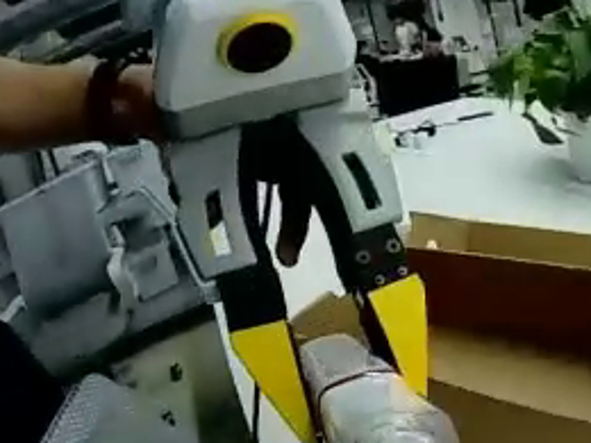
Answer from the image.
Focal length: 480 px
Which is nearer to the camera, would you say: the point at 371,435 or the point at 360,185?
point at 371,435
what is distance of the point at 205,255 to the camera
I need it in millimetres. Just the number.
170
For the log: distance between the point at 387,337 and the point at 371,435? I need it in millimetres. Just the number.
55
